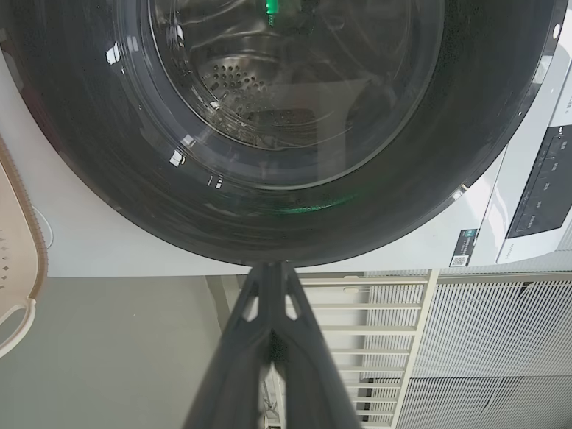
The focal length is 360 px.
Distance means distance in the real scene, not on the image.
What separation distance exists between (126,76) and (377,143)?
0.271 metres

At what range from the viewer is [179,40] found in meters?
0.364

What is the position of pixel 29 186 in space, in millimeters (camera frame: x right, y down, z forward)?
(-307, -34, 414)

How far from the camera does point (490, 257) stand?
0.447 metres

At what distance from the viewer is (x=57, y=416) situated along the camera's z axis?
2.215 feet

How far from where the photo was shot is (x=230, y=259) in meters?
0.419

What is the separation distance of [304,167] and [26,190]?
1.104 feet

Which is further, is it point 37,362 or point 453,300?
point 453,300

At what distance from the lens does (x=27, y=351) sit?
60.3cm

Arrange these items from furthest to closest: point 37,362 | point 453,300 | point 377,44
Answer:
point 453,300 > point 37,362 > point 377,44

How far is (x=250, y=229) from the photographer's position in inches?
17.18

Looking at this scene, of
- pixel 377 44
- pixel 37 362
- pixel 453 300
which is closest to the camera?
pixel 377 44

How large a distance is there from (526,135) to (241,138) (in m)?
0.300

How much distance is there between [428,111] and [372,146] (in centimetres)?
6.7

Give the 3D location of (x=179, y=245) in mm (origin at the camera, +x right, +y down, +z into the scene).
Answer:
(-125, 37, 416)

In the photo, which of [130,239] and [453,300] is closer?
[130,239]

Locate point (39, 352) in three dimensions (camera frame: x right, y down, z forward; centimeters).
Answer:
(-46.8, 26.2, 63.3)

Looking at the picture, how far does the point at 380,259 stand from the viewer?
0.451 meters

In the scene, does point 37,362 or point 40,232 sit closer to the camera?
point 40,232

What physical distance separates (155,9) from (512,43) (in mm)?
313

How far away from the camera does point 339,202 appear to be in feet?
1.389

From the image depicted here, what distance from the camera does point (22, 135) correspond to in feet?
1.267

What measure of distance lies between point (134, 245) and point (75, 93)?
0.189 m
